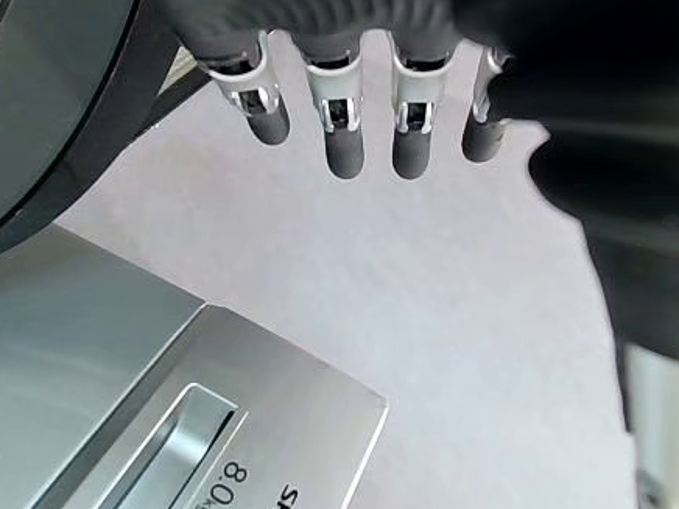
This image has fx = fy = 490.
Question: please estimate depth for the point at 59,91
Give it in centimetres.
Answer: Roughly 21.2 centimetres from the viewpoint.

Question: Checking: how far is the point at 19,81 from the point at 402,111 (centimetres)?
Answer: Approximately 16.9 centimetres.

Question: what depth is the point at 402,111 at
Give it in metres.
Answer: 0.148 metres.

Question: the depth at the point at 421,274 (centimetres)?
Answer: That's 83.5 centimetres.

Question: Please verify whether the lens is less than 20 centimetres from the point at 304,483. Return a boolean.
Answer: False

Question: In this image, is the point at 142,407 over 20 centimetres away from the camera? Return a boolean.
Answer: True

